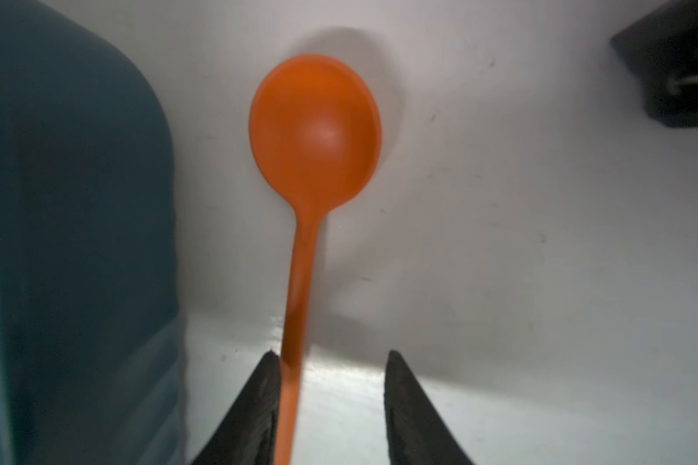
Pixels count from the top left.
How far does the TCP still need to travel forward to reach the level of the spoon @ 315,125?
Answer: Looks like 0.7 in.
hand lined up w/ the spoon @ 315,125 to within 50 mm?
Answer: no
